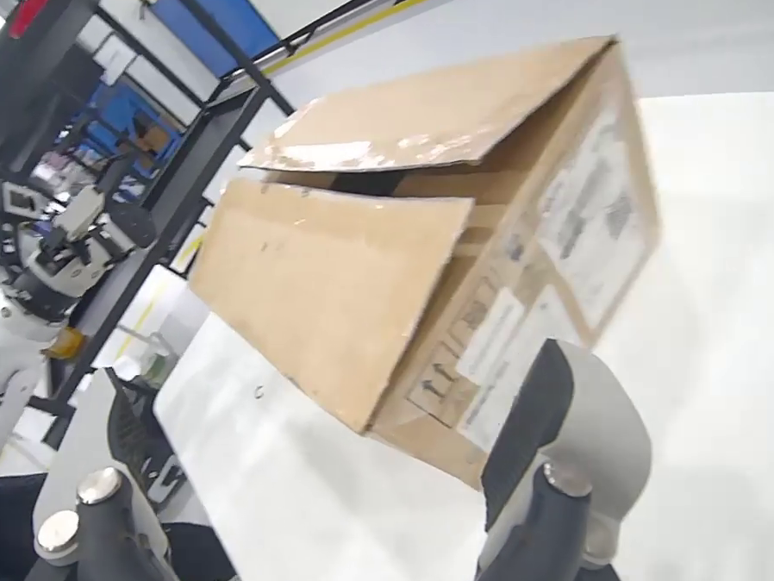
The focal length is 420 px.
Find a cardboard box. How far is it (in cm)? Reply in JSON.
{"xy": [435, 223], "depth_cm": 19.6}
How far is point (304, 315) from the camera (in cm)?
25.7
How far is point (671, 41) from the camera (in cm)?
114.9
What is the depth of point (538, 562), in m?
0.062
